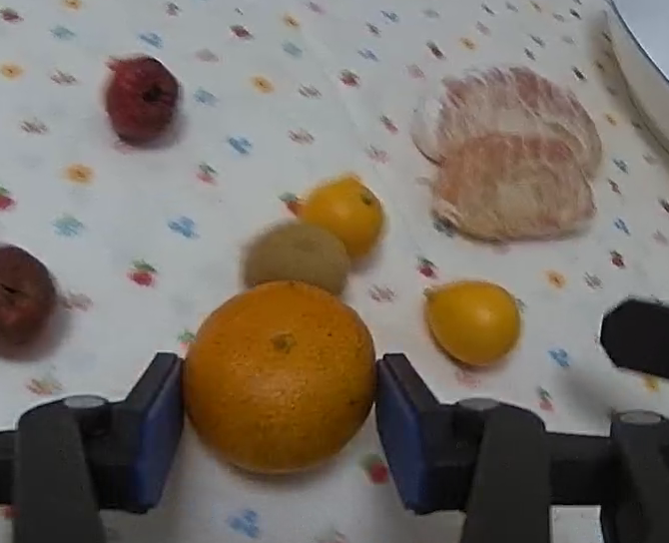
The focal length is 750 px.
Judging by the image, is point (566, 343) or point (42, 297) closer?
point (42, 297)

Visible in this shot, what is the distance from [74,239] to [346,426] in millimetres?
96

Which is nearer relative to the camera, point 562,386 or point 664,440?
point 664,440

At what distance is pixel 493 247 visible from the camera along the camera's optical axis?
253 mm

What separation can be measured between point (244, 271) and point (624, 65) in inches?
9.36

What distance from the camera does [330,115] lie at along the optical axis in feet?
0.87

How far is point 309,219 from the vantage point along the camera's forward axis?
21.2 cm

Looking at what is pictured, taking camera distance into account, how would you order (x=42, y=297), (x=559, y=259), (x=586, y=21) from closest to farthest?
(x=42, y=297), (x=559, y=259), (x=586, y=21)

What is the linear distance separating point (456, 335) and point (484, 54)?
0.571ft

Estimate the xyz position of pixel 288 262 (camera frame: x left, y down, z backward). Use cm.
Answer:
(1.2, -0.2, -19.1)

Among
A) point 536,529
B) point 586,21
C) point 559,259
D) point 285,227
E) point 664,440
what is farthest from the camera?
point 586,21

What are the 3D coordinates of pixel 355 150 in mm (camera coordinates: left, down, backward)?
(-8, -42, -258)

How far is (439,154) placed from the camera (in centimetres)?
26.6

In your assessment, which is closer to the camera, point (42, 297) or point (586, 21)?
point (42, 297)

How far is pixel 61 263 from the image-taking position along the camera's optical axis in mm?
190

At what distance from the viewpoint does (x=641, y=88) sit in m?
0.33

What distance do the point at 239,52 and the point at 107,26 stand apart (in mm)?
51

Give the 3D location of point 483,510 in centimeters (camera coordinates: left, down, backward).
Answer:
(-1.7, 2.7, -7.9)

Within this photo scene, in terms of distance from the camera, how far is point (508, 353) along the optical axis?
0.702 feet

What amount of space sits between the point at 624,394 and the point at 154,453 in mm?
174

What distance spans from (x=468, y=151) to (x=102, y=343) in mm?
139

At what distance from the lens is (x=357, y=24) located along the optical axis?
0.31 m

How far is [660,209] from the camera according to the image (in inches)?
12.09
